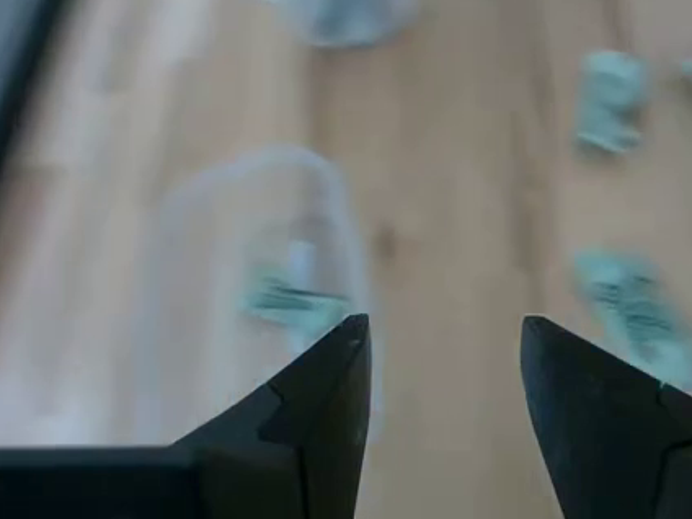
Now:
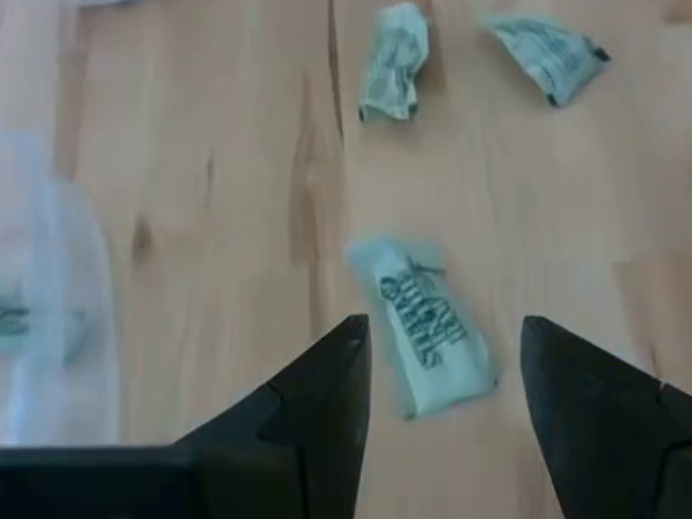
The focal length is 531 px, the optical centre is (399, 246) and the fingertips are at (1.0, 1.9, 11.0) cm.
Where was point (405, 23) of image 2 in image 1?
[616, 69]
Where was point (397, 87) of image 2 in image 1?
[611, 123]
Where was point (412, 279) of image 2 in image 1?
[633, 287]
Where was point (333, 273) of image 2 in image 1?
[550, 279]
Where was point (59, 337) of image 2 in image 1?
[329, 314]
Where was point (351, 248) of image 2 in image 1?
[570, 259]
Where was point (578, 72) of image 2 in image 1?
out of view
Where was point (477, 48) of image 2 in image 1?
[679, 89]
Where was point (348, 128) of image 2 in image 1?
[561, 154]
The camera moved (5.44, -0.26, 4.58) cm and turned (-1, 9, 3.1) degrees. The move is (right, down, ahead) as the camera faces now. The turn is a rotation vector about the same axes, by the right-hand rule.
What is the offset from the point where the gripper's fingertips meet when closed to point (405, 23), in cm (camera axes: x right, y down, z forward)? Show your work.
Match in image 1: (616, 69)
Lens distortion: small
Corrected for the turn = (616, 69) rotated by (1, -9, -3.1) degrees = (515, 59)
Disparity in x = 515 - 405 = 110 px
Pixels from centre = 515 - 399 = 116 px
Depth = (focal length * move right - pixels from centre * move ahead) / disparity = (531 * 5.44 - 116 * 4.58) / 110 = (2888.64 - 531.28) / 110 = 2357.36 / 110 = 21.4 cm
Right of the camera = (x - centre x) * depth / focal length = (405 - 399) * 21.4 / 531 = 0.2 cm
Down from the camera = (y - centre y) * depth / focal length = (23 - 246) * 21.4 / 531 = -9.0 cm
Offset = (right, down, depth) - fingertips = (0.2, -9.0, 21.4) - (1.0, 1.9, 11.0) = (-0.8, -10.9, 10.4) cm
Would closing now pinch that exact spot? no
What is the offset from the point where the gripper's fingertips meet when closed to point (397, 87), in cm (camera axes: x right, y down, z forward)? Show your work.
Match in image 1: (611, 123)
Lens distortion: small
Corrected for the turn = (611, 123) rotated by (1, -9, -3.1) degrees = (513, 111)
Disparity in x = 513 - 397 = 116 px
Pixels from centre = 513 - 399 = 114 px
Depth = (focal length * move right - pixels from centre * move ahead) / disparity = (531 * 5.44 - 114 * 4.58) / 116 = (2888.64 - 522.12) / 116 = 2366.52 / 116 = 20.4 cm
Right of the camera = (x - centre x) * depth / focal length = (397 - 399) * 20.4 / 531 = -0.1 cm
Down from the camera = (y - centre y) * depth / focal length = (87 - 246) * 20.4 / 531 = -6.1 cm
Offset = (right, down, depth) - fingertips = (-0.1, -6.1, 20.4) - (1.0, 1.9, 11.0) = (-1.1, -8.0, 9.4) cm
Would closing now pinch that exact spot? no
